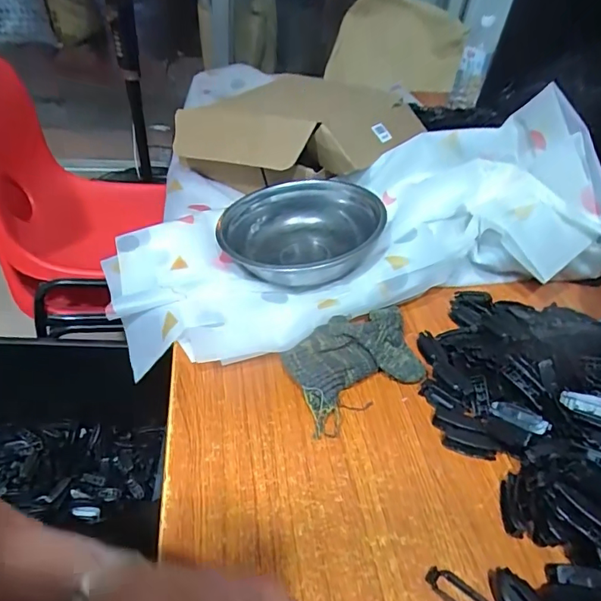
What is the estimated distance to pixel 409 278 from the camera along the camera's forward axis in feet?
1.80

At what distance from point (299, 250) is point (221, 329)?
0.20 m

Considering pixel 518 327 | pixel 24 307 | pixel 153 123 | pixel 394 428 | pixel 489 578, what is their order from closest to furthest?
1. pixel 489 578
2. pixel 394 428
3. pixel 518 327
4. pixel 24 307
5. pixel 153 123

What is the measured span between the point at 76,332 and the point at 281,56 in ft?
3.43

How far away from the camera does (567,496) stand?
13.61 inches

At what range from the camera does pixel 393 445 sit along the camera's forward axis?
43.9cm

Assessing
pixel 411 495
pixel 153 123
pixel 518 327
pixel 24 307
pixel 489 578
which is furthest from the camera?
pixel 153 123

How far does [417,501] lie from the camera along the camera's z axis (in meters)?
0.40

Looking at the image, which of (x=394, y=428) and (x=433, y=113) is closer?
(x=394, y=428)

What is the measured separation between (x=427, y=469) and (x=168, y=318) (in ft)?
0.98

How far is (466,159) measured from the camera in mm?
638

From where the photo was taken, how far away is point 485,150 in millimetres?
644

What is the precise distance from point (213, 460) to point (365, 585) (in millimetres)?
154

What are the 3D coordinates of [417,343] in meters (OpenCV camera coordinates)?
(0.132, 0.048, 0.537)

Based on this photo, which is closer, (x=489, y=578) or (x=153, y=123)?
(x=489, y=578)

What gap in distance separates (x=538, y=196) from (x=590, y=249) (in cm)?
10.0

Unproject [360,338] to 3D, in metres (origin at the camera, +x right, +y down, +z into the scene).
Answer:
(0.061, 0.039, 0.485)

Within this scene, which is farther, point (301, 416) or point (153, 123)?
point (153, 123)

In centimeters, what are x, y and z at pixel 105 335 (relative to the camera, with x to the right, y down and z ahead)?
(-35.8, 6.4, 87.6)

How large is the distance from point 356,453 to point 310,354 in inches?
4.10

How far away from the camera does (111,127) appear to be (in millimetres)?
1628

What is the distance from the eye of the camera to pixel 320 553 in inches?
14.23

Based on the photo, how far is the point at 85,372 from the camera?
0.89m
